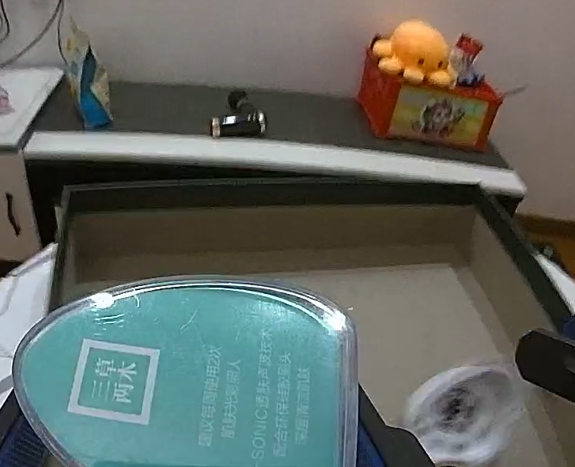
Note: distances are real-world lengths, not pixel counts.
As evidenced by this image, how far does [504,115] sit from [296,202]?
1346 millimetres

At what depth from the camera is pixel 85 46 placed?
2.944 ft

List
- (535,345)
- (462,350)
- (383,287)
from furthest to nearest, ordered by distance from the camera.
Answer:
(383,287), (462,350), (535,345)

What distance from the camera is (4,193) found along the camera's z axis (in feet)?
3.105

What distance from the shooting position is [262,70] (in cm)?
124.2

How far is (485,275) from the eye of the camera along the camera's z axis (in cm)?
32.7

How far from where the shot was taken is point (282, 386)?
9.0 centimetres

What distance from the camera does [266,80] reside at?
126.2 centimetres

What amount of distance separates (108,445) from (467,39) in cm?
137.2

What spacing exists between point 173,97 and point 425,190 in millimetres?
960

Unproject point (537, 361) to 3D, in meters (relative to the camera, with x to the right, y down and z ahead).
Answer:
(0.087, 0.041, 0.146)

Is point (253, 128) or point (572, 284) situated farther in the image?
point (253, 128)

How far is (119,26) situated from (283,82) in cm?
45.5

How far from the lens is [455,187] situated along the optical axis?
33.2cm

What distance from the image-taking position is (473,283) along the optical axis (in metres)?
0.335

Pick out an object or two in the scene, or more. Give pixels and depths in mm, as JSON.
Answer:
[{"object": "teal teardrop case", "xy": [190, 404], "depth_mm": 84}, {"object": "open box", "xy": [274, 242], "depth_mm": 309}]

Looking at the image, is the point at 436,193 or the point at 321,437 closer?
the point at 321,437

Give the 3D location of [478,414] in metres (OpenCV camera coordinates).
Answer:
(0.097, 0.085, 0.215)
